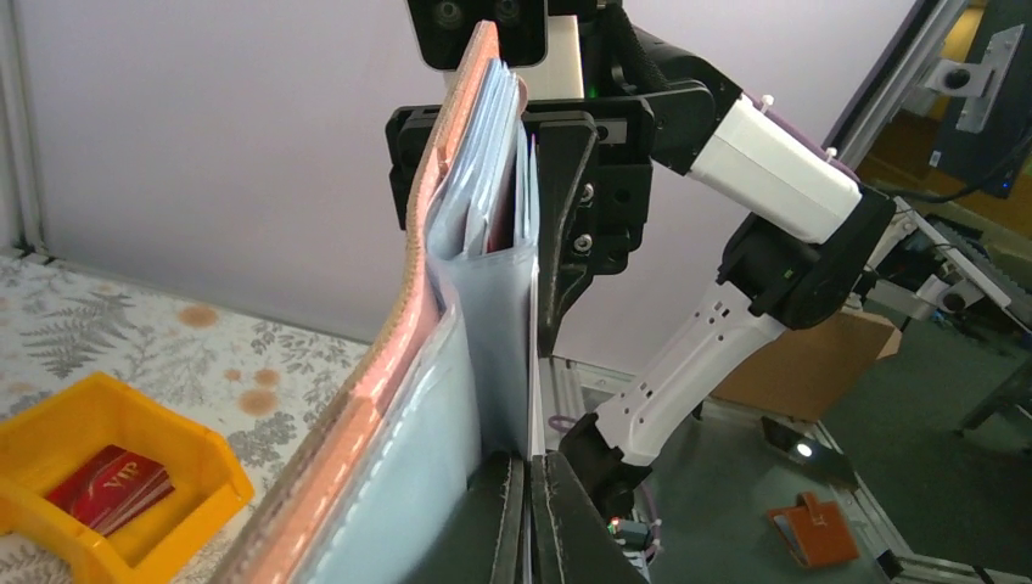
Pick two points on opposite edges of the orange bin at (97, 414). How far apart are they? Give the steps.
Physical size ≈ 18.5 cm
Opposite edges: (8, 420), (204, 544)
Size in the image = sqrt((204 - 8)^2 + (544 - 420)^2) = 232 px
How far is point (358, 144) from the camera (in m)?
0.686
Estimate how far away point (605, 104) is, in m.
0.197
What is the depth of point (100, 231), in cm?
72.8
